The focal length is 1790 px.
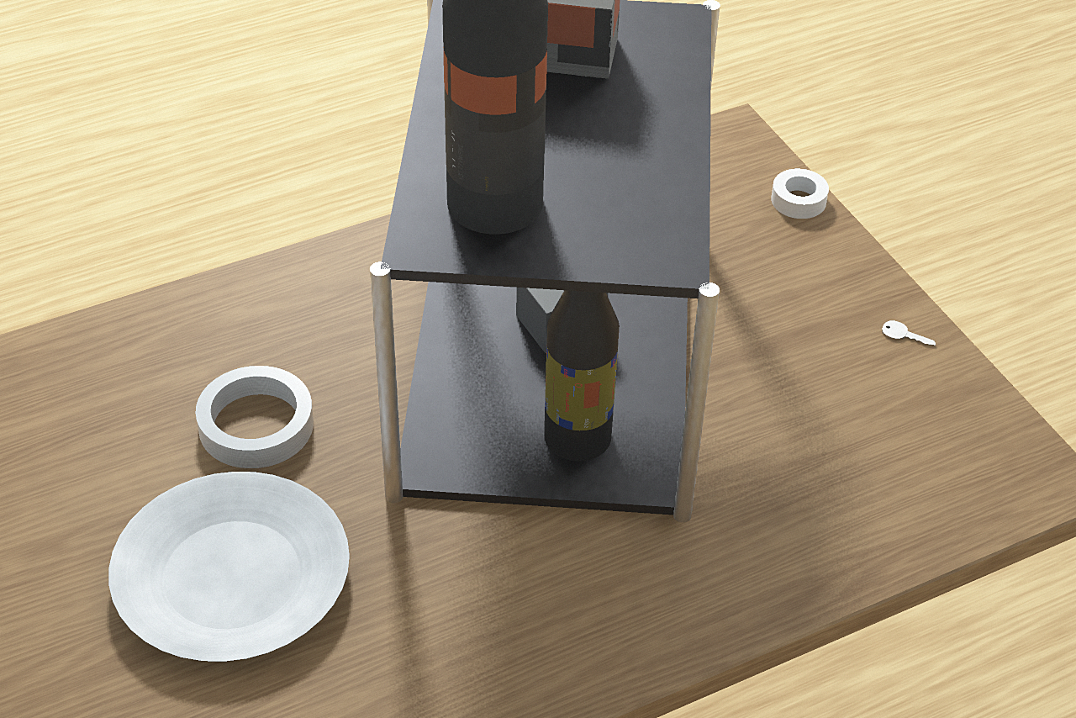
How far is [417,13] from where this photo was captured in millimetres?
3242

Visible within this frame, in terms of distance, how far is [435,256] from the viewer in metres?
1.37

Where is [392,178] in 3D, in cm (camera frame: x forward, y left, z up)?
(291.8, 23.8, 29.4)

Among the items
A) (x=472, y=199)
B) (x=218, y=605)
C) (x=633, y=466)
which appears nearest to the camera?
(x=472, y=199)

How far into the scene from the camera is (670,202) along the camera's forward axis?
1.42m

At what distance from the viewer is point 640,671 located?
142.9 cm

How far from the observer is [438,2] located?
5.265 ft

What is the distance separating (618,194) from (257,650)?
0.46m

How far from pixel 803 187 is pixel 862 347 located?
0.751 ft

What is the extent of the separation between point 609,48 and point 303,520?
47.5cm

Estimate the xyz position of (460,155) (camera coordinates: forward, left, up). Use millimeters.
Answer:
(1346, 58, 153)

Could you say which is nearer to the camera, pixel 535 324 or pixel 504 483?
pixel 504 483

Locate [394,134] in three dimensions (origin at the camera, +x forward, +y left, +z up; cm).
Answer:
(299.9, 24.0, 37.7)

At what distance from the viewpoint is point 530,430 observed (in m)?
1.59

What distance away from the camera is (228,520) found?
1523mm

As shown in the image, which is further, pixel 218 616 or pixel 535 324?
pixel 535 324

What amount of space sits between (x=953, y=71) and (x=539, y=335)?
1731 mm

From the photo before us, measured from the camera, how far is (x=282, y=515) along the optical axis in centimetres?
152.2

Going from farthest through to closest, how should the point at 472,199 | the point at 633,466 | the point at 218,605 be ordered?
1. the point at 633,466
2. the point at 218,605
3. the point at 472,199

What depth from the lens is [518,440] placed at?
5.201ft

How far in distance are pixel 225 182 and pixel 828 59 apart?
3.553 ft

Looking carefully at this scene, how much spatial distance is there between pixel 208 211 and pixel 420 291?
120.7cm
